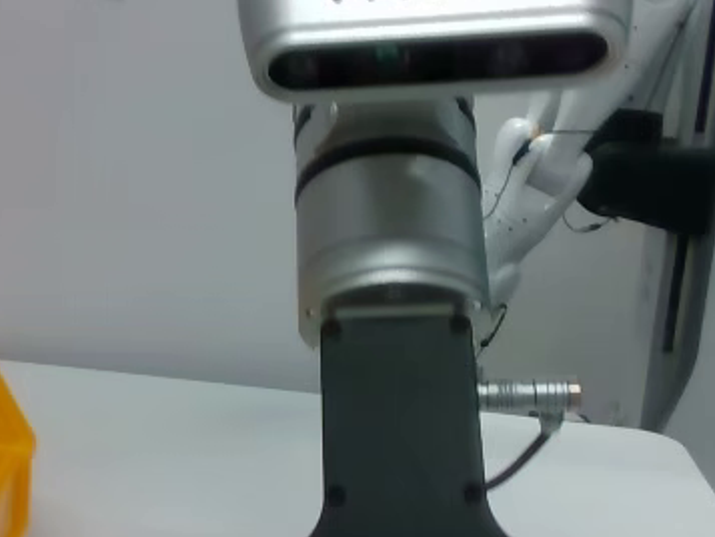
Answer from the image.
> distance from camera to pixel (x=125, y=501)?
Roughly 60.6 cm.
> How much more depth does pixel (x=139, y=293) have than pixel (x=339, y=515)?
Roughly 58.8 cm.
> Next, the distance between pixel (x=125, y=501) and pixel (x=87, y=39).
Roughly 36.5 cm.
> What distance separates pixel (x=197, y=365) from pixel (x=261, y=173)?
Roughly 14.7 cm.
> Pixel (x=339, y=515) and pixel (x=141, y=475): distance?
Roughly 38.7 cm.
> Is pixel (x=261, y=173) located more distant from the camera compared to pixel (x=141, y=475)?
Yes.
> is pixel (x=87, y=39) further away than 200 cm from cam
No.
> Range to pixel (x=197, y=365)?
Roughly 87.3 cm.
